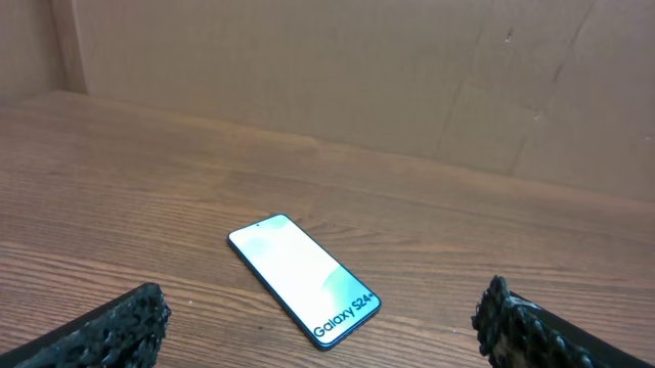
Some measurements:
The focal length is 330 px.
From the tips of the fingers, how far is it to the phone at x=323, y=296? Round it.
Roughly 21 centimeters.
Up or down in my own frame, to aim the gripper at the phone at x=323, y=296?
Down.
